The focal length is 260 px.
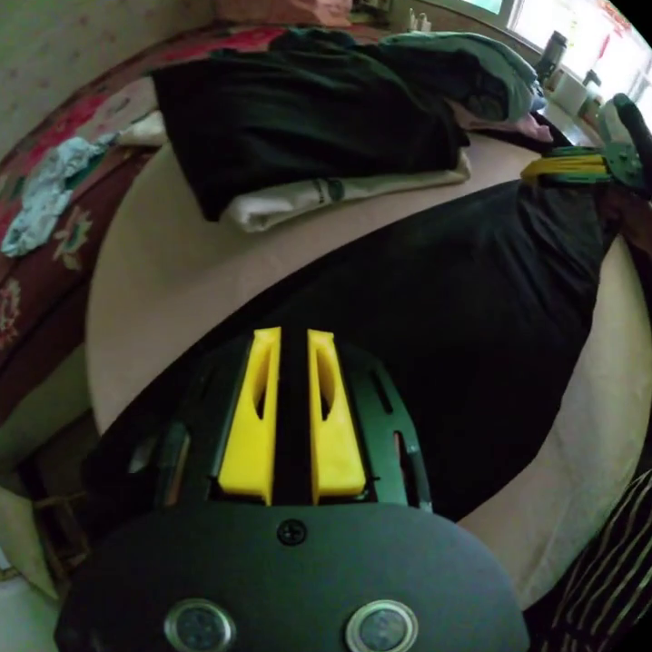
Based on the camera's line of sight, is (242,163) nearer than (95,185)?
Yes

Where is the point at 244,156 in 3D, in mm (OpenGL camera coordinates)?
(-76, 170, -214)

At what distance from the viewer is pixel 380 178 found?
0.319 metres

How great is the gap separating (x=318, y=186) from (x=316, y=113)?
9.2 centimetres

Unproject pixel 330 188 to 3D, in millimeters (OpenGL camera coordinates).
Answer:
(8, 168, -289)

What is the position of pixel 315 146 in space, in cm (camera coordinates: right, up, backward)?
(-0.6, 20.0, -24.5)

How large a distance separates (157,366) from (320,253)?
0.780 feet

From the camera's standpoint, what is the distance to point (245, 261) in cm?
29.4

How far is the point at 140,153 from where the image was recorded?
1.447ft

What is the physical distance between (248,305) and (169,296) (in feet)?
0.365

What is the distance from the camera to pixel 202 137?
0.699 ft

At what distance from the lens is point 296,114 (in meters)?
0.232

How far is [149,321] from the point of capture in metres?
0.268

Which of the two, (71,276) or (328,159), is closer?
(328,159)

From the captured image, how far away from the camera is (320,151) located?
0.250 m

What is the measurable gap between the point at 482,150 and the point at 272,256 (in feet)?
1.633

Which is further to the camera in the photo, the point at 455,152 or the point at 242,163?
the point at 455,152

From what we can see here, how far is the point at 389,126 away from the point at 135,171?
554 millimetres

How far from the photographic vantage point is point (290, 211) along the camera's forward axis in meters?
0.276

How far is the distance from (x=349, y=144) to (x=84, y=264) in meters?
0.547

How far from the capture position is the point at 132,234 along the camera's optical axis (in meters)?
0.301
